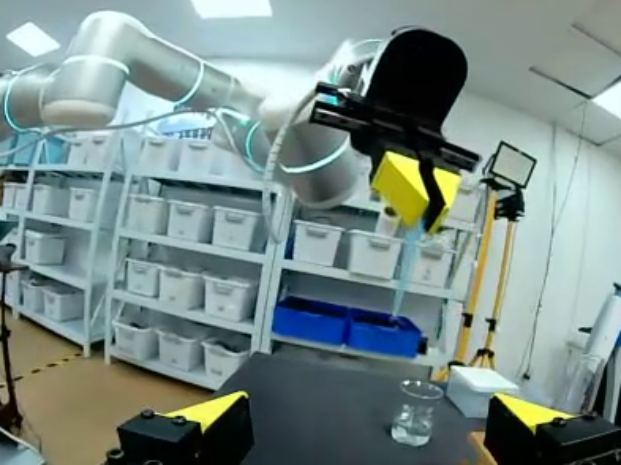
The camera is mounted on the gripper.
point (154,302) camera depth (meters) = 1.99
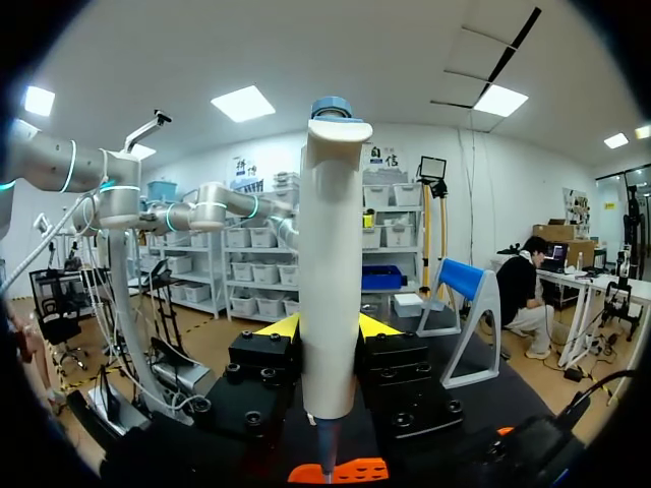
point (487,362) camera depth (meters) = 0.38
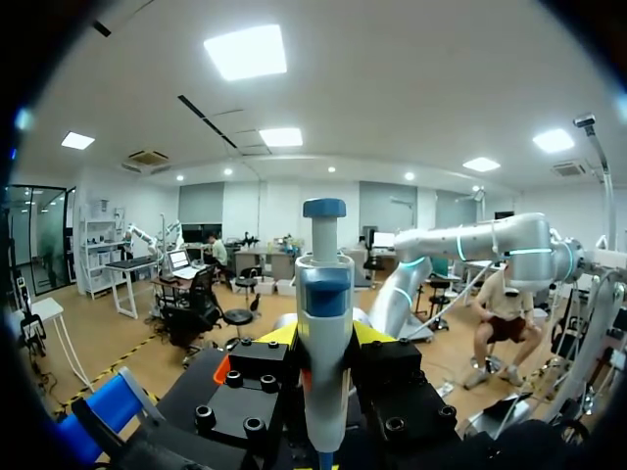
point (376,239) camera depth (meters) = 5.18
